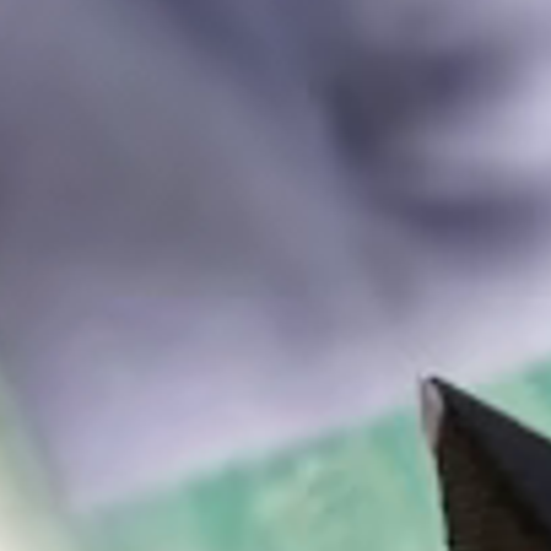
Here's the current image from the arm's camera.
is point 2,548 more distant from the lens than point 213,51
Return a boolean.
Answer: True
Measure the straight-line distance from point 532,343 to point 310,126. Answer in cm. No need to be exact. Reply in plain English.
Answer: Straight line: 8 cm.
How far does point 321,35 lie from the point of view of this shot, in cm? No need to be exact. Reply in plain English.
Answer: The camera is 22 cm from point 321,35.
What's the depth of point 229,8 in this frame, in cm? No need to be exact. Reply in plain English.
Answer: I'd say 21 cm.
